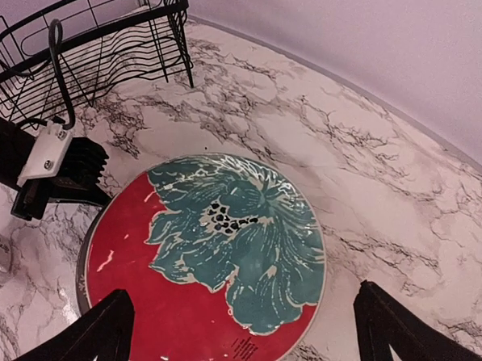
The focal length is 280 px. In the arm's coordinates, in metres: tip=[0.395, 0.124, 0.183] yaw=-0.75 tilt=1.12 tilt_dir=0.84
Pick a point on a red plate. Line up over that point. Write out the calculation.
Red plate: at (221, 247)
Spot straight below the gripper: (250, 327)
Error right in the image: about -0.024 m
Error up in the image: about 0.072 m
Image right, in the arm's axes = (cos(yaw), sin(yaw)) = (cos(-0.75), sin(-0.75)) = (0.732, -0.682)
Image up, in the arm's axes = (-sin(yaw), cos(yaw)) = (0.682, 0.732)
Move = error right * image right + error up * image up = -0.024 * (0.732, -0.682) + 0.072 * (0.682, 0.732) = (0.032, 0.069) m
Goal = tip + move = (0.395, 0.124) + (0.032, 0.069) = (0.427, 0.193) m
Length of the move = sqrt(0.032^2 + 0.069^2) = 0.076 m
Lined up before moving (within 0.02 m)? 0.076 >= 0.02, so no
